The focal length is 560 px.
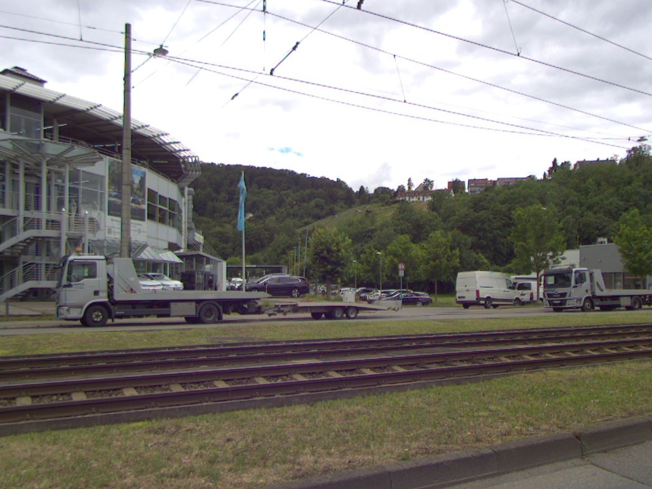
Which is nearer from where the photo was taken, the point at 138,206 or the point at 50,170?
the point at 50,170

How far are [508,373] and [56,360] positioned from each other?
7.76m

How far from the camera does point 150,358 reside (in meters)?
9.46

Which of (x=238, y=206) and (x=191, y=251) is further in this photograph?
(x=191, y=251)

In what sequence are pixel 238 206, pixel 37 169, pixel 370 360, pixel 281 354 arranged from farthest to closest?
pixel 37 169, pixel 238 206, pixel 281 354, pixel 370 360

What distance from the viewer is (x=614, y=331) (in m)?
16.0

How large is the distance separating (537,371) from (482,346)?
3.10 meters

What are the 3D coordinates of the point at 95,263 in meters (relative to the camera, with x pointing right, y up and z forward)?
(-8.39, -0.67, 20.09)

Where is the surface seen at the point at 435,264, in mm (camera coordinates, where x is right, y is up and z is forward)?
(8957, -1630, 46273)

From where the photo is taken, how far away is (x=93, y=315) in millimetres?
19867

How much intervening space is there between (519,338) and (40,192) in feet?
91.5

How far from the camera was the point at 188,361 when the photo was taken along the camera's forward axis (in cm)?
972

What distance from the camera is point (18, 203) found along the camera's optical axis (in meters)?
31.7

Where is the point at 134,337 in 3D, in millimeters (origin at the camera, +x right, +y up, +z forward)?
(-4334, -2025, 12408)

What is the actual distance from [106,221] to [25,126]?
7.73 metres

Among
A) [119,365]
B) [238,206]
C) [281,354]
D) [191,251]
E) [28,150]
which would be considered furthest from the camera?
[191,251]

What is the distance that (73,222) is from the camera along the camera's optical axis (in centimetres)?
3347

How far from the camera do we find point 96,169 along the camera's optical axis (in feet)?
127

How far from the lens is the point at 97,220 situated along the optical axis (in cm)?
3374

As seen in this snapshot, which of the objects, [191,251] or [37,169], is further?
[191,251]

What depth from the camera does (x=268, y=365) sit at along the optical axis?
8.85 meters

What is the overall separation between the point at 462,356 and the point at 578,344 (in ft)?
11.3

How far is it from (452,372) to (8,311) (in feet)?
71.9
